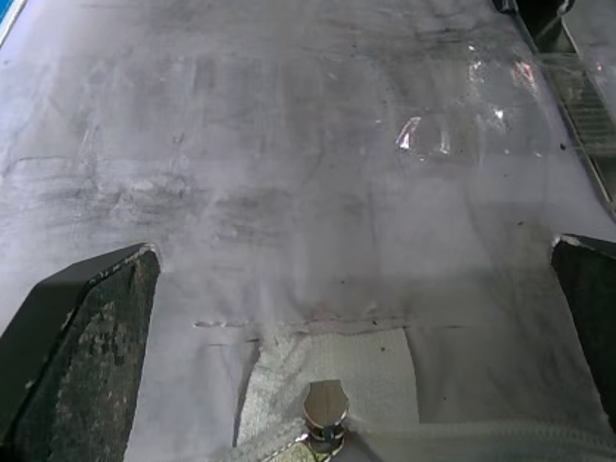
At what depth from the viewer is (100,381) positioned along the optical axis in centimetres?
7.3

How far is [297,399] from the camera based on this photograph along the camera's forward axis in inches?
3.75

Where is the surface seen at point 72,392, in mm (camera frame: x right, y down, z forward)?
(-26, 18, 65)

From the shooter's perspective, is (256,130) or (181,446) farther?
(256,130)

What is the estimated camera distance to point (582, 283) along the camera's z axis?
0.088m

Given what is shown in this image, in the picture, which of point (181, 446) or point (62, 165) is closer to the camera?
point (181, 446)

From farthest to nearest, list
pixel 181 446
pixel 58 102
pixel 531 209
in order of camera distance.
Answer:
1. pixel 58 102
2. pixel 531 209
3. pixel 181 446

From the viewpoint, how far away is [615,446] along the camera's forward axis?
0.088 meters

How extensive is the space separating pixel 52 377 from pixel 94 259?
2.9 centimetres

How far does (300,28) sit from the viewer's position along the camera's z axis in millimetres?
158

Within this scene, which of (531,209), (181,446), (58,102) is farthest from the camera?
(58,102)

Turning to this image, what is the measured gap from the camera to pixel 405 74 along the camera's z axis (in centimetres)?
14.4

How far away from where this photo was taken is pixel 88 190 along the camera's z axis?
123 millimetres

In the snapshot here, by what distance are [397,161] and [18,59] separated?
0.106m

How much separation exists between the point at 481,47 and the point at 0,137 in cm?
12.1

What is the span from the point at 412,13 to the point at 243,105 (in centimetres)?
5.9

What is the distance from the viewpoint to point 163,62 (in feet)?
0.493

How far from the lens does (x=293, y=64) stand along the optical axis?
0.148m

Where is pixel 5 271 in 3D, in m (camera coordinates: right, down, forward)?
(-0.058, 0.008, 0.110)

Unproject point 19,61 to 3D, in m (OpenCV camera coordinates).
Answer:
(-0.077, -0.046, 0.152)

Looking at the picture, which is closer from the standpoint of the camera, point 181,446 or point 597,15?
point 181,446

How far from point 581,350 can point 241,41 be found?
111mm
